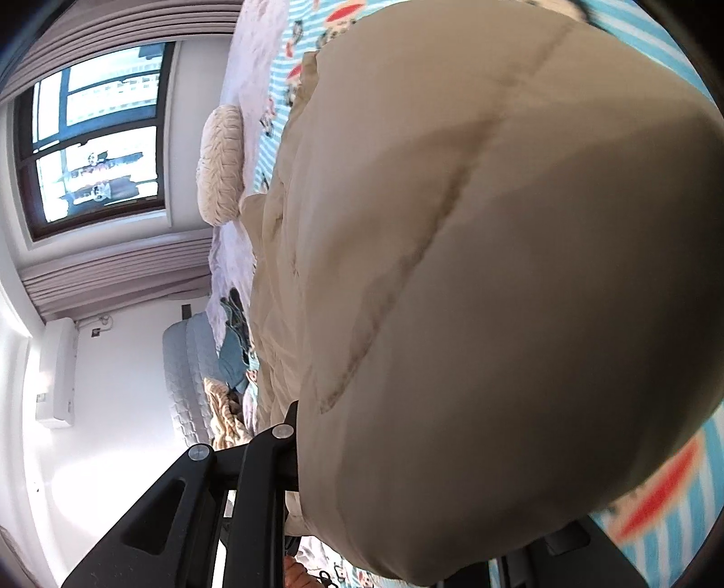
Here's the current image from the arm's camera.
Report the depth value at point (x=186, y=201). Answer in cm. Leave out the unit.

160.3

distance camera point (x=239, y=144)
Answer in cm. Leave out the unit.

54.2

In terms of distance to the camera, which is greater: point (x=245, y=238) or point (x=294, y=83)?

point (x=245, y=238)

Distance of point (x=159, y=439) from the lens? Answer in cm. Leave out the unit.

134.4

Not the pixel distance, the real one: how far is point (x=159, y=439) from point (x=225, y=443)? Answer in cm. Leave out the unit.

86.4

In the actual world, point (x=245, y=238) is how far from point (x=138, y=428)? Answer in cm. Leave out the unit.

165.2

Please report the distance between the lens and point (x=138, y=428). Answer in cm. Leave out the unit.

131.6

